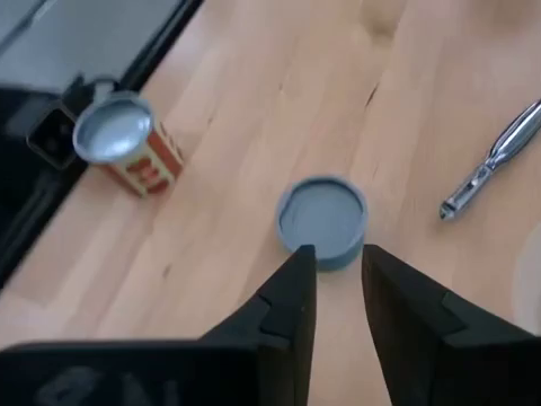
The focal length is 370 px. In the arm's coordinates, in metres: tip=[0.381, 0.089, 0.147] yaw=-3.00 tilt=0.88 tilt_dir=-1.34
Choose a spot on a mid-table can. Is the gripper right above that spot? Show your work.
Mid-table can: pixel (324, 218)
Where the gripper would land: (348, 345)
Offset right in the image ~ -0.014 m
Offset up in the image ~ 0.082 m
Image right, in the arm's axes = (cos(yaw), sin(yaw)) = (cos(-3.00), sin(-3.00)) = (-0.990, -0.141)
Image up, in the arm's axes = (-sin(yaw), cos(yaw)) = (0.141, -0.990)
Move = offset right * image right + offset up * image up = -0.014 * (-0.990, -0.141) + 0.082 * (0.141, -0.990) = (0.025, -0.079) m
Goal = tip + move = (0.381, 0.089) + (0.025, -0.079) = (0.406, 0.010) m
Distance to move = sqrt(0.025**2 + (-0.079)**2) = 0.083 m
Lined up (within 0.02 m)? 0.083 >= 0.02, so no
